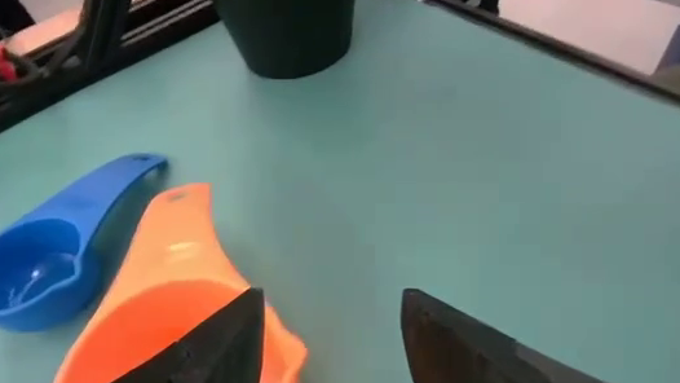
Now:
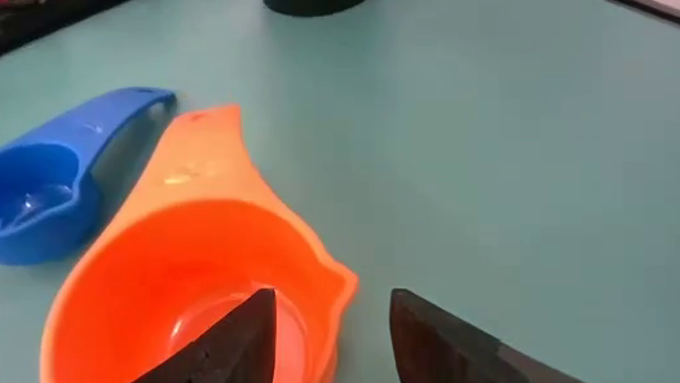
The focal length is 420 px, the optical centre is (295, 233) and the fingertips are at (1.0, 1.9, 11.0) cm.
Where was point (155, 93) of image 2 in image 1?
[151, 161]
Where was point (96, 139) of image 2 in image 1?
[96, 212]
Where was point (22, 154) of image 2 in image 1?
[30, 230]
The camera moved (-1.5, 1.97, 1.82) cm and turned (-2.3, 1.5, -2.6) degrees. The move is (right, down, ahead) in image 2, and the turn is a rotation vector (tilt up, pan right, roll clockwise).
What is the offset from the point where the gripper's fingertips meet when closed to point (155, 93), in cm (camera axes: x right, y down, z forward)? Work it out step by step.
Same point in image 1: (151, 161)
Lens distortion: small
Without the rotation = (151, 161) rotated by (2.3, -1.5, 2.6) degrees = (141, 136)
Parallax in y = 136 - 93 = 43 px
Pixels from centre = 136 - 233 = -97 px
Depth = (focal length * move down - pixels from centre * move ahead) / parallax = (420 * 1.97 - (-97) * 1.82) / 43 = (827.4 - (-176.54)) / 43 = 1003.94 / 43 = 23.3 cm
Right of the camera = (x - centre x) * depth / focal length = (155 - 295) * 23.3 / 420 = -7.8 cm
Down from the camera = (y - centre y) * depth / focal length = (93 - 233) * 23.3 / 420 = -7.8 cm
From the fingertips = (right, down, depth) - fingertips = (-7.8, -7.8, 23.3) - (1.0, 1.9, 11.0) = (-8.8, -9.7, 12.3) cm
Between the fingers? no
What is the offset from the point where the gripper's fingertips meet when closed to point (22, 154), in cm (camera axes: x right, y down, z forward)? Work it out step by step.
Same point in image 1: (30, 230)
Lens distortion: small
Without the rotation = (30, 230) rotated by (2.3, -1.5, 2.6) degrees = (15, 200)
Parallax in y = 200 - 154 = 46 px
Pixels from centre = 200 - 233 = -33 px
Depth = (focal length * move down - pixels from centre * move ahead) / parallax = (420 * 1.97 - (-33) * 1.82) / 46 = (827.4 - (-60.06)) / 46 = 887.46 / 46 = 19.3 cm
Right of the camera: about -12.7 cm
Down from the camera: about -3.6 cm
From the fingertips = (right, down, depth) - fingertips = (-12.7, -3.6, 19.3) - (1.0, 1.9, 11.0) = (-13.7, -5.5, 8.3) cm
Between the fingers? no
